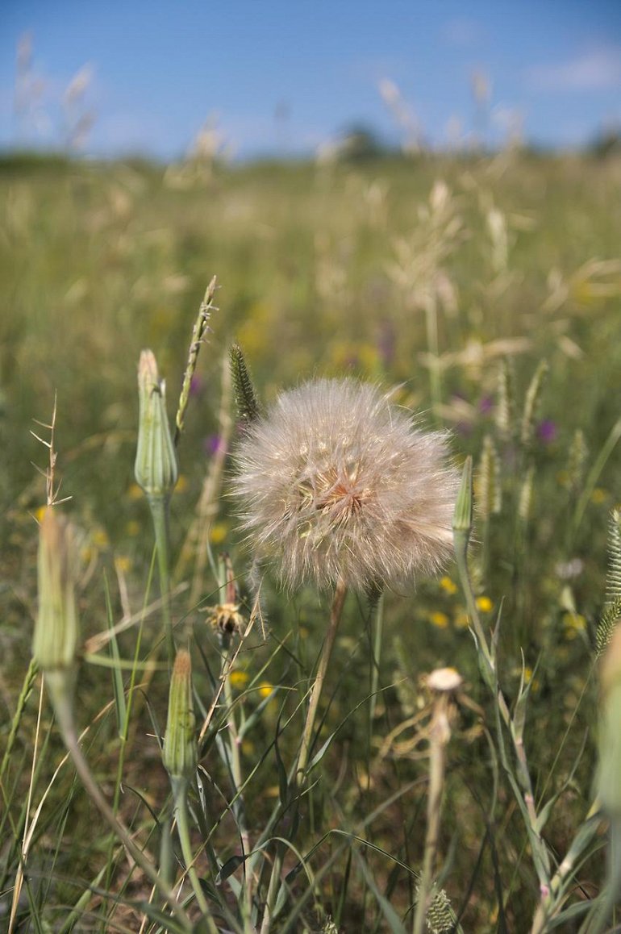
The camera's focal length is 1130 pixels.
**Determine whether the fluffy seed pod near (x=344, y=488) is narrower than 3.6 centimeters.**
No

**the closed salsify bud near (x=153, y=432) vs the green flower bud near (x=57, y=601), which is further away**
The closed salsify bud

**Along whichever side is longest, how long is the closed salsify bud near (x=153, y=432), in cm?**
5.2 centimeters

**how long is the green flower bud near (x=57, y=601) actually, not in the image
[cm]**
5.1 centimeters

